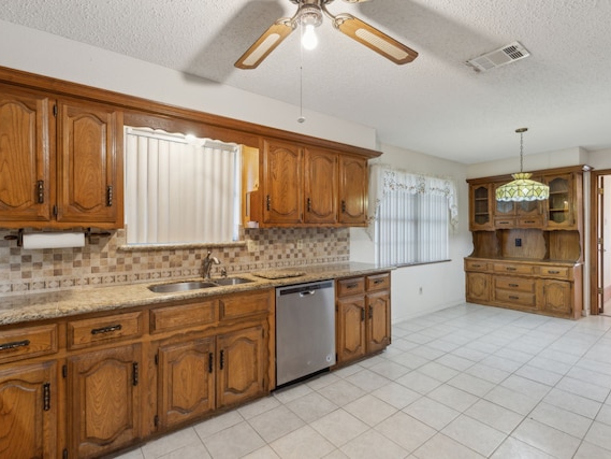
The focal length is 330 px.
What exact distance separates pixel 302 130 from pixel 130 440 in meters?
2.71

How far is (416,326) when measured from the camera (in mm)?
4372

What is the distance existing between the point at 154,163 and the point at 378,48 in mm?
1997

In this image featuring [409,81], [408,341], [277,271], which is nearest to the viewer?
[409,81]

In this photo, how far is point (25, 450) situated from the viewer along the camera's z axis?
1770mm

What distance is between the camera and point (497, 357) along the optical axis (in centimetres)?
328

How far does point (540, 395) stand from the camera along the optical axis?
2533mm

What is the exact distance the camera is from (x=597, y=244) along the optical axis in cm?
472

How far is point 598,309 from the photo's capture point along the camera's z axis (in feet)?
15.5

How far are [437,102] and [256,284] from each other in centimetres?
232

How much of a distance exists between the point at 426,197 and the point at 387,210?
1008 mm

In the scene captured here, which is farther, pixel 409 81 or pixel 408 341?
pixel 408 341

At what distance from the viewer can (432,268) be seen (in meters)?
5.09

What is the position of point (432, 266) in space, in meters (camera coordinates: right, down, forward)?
(2.02, 0.58, 5.09)

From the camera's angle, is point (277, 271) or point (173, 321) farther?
point (277, 271)

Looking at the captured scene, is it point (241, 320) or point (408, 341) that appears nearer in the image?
point (241, 320)

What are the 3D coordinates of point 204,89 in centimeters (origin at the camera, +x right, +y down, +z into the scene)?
(-79, -111, 263)

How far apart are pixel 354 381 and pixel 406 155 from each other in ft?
10.7

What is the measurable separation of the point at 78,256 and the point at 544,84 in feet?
12.4

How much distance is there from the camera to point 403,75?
2487 millimetres

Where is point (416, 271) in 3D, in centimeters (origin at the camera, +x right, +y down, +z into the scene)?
(167, 63, 483)

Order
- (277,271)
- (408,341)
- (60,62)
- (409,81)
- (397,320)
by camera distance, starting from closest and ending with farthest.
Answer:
(60,62)
(409,81)
(277,271)
(408,341)
(397,320)

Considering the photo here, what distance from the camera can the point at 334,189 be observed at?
11.0ft
